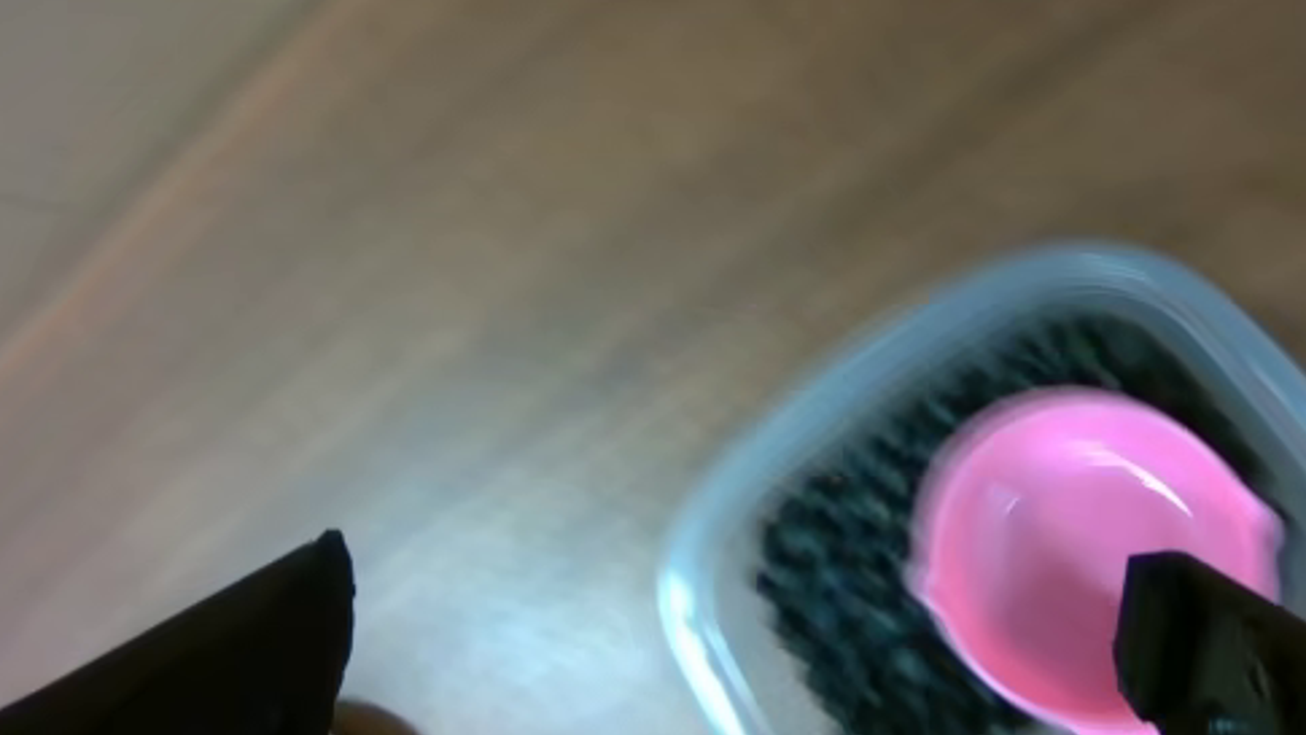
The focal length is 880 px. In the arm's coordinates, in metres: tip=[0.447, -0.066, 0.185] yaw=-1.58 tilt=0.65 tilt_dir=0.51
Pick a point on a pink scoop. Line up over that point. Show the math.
Pink scoop: pixel (1070, 485)
Going straight down, the gripper lands at: (941, 472)
Gap right in the image ≈ 0.031 m
Gap up in the image ≈ -0.004 m
Image right, in the arm's axes = (cos(yaw), sin(yaw)) = (cos(-1.58), sin(-1.58)) = (-0.009, -1.000)
Image up, in the arm's axes = (-sin(yaw), cos(yaw)) = (1.000, -0.009)
Move = gap right × image right + gap up × image up = 0.031 × (-0.009, -1.000) + (-0.004) × (1.000, -0.009) = (-0.004, -0.031) m
Target = tip + move = (0.447, -0.066) + (-0.004, -0.031) = (0.443, -0.097) m
Length of the move = √((-0.004)² + (-0.031)²) = 0.031 m
Lined up already (within 0.02 m)? 0.031 ≥ 0.02, so no
